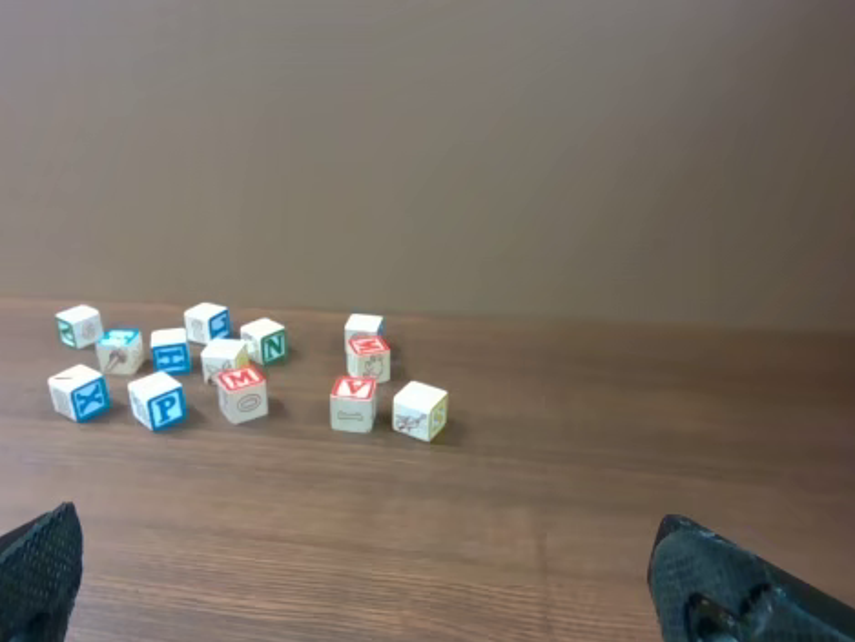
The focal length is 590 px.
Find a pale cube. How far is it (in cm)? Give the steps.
Location: (422, 400)
Edge pixels: (394, 402), (446, 419)
Apparent size = sqrt((446 - 394)^2 + (419 - 402)^2) = 55 px
True size: about 4.1 cm
Distance from the camera = focal length * true size / apparent size = 590 * 4.1 / 55 = 44.0 cm
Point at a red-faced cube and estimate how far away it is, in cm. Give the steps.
Location: (239, 382)
Edge pixels: (237, 369), (248, 421)
Apparent size = sqrt((248 - 237)^2 + (421 - 369)^2) = 53 px
True size: about 4.0 cm
Distance from the camera = focal length * true size / apparent size = 590 * 4.0 / 53 = 44.5 cm
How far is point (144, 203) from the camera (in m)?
0.614
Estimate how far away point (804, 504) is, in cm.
36.9
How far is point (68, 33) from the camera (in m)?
0.548
